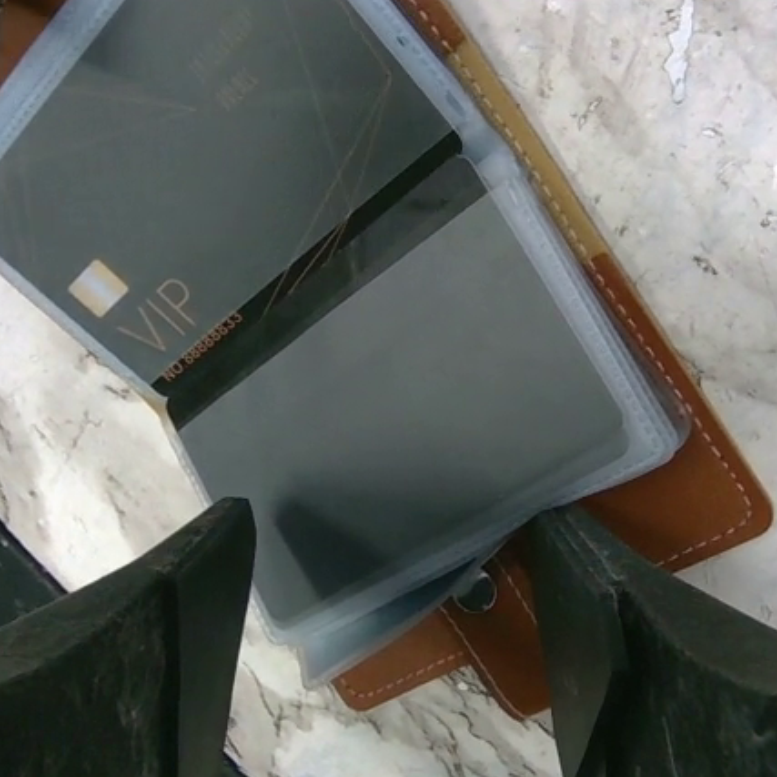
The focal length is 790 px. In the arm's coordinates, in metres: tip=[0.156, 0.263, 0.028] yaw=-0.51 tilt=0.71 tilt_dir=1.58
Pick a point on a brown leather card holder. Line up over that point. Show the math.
Brown leather card holder: pixel (686, 510)
Where the gripper would land: (391, 511)
Gap right in the picture ≈ 0.053 m
Gap up in the picture ≈ 0.002 m
Picture right, in the arm's axes = (cos(yaw), sin(yaw)) = (cos(-0.51), sin(-0.51)) = (0.873, -0.488)
Picture up, in the arm's axes = (-sin(yaw), cos(yaw)) = (0.488, 0.873)
Move = gap right × picture right + gap up × picture up = 0.053 × (0.873, -0.488) + 0.002 × (0.488, 0.873) = (0.047, -0.024) m
New position = tip + move = (0.156, 0.263) + (0.047, -0.024) = (0.203, 0.239) m
Length of the move = √(0.047² + (-0.024)²) = 0.053 m
Lined up before moving (within 0.02 m)? 0.053 ≥ 0.02, so no
